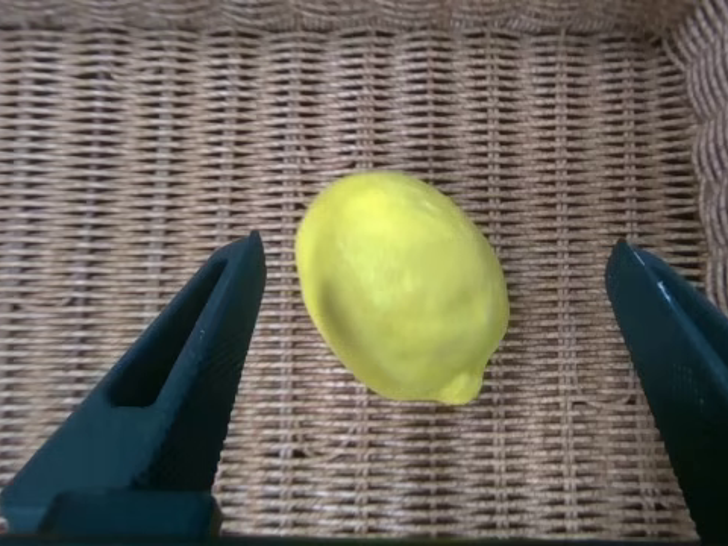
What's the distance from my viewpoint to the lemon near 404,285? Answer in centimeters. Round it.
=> 14
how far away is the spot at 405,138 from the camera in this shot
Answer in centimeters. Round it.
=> 22
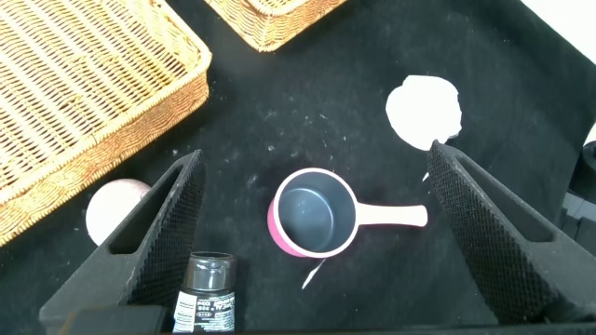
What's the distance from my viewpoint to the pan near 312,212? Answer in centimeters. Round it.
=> 34
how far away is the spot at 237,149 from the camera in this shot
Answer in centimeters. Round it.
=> 35
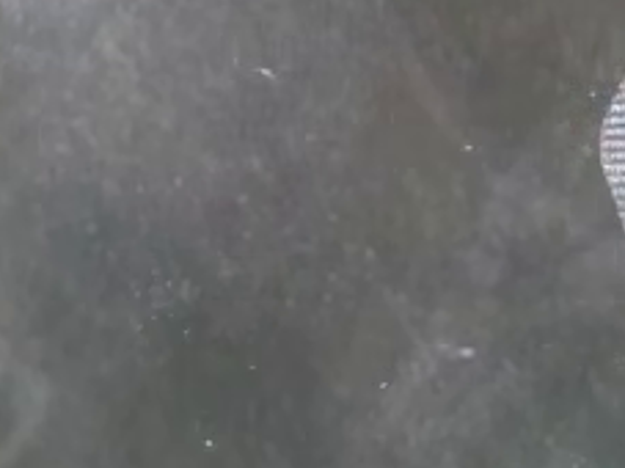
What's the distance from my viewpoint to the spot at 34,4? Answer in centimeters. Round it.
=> 28
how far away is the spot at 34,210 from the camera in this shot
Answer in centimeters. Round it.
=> 28
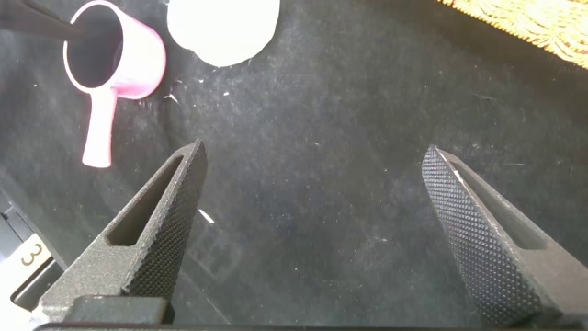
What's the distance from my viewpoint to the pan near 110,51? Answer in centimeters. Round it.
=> 34
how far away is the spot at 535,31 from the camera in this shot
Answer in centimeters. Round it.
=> 19
